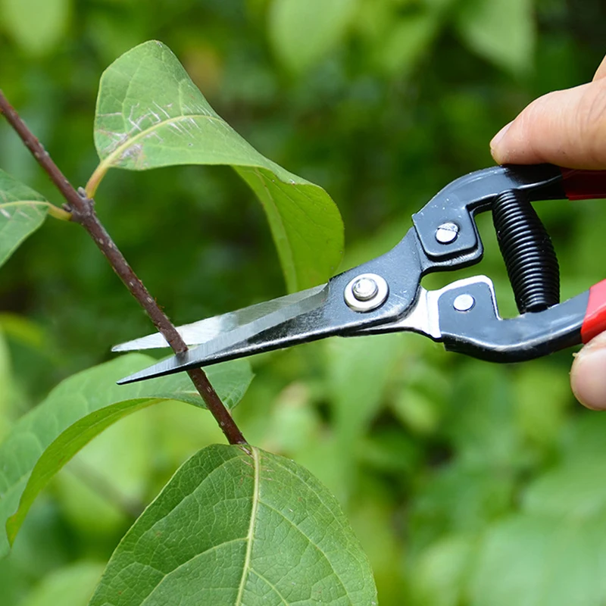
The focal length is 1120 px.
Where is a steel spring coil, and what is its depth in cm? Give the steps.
Location: (526, 252)
Endpoints: (506, 192), (544, 308)
Apparent size = √((544 - 506)² + (308 - 192)²) = 122 px
True size ≈ 3.2 cm
Depth = focal length × true size / apparent size = 1120 × 3.2 / 122 = 29.4 cm
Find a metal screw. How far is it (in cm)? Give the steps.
Location: (366, 292)
Endpoints: (345, 299), (388, 285)
Apparent size = √((388 - 345)² + (299 - 285)²) = 45 px
True size ≈ 1.2 cm
Depth = focal length × true size / apparent size = 1120 × 1.2 / 45 = 29.9 cm
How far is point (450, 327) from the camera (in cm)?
29.1
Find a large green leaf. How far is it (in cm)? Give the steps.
Location: (200, 136)
Endpoints: (104, 75), (341, 254)
Apparent size = √((341 - 104)² + (254 - 75)²) = 297 px
True size ≈ 7.4 cm
Depth = focal length × true size / apparent size = 1120 × 7.4 / 297 = 27.9 cm
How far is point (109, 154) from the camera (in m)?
0.282
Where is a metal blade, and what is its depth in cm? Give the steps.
Location: (313, 312)
Endpoints: (120, 382), (423, 269)
Apparent size = √((423 - 120)² + (382 - 269)²) = 323 px
True size ≈ 8.6 cm
Depth = focal length × true size / apparent size = 1120 × 8.6 / 323 = 29.8 cm
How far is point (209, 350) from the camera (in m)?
0.283
